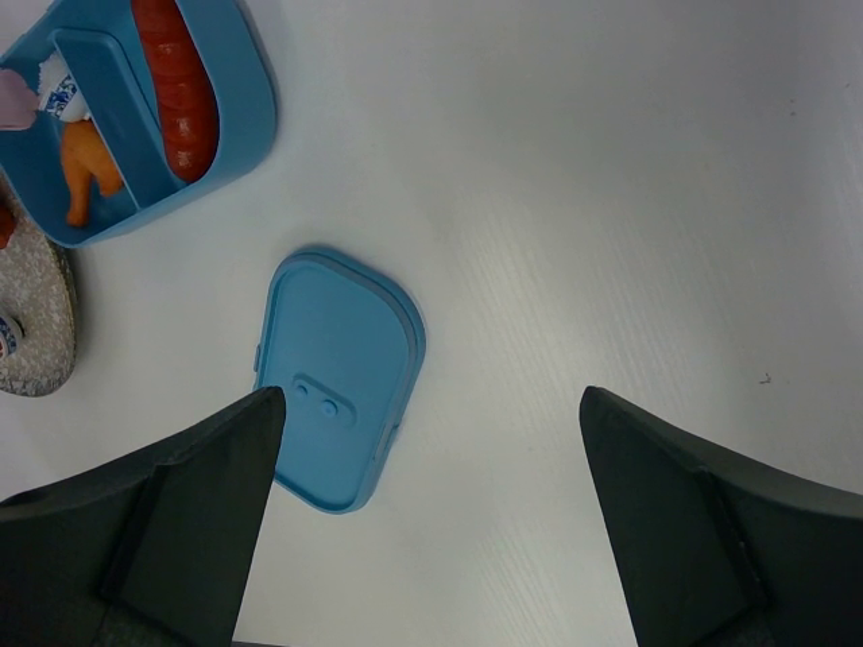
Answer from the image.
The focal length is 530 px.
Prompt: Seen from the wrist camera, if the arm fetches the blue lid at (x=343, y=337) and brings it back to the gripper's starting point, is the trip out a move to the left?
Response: yes

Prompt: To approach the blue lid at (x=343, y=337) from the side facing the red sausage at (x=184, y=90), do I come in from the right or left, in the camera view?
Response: left

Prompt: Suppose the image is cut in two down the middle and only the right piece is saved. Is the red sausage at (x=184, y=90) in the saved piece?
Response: no

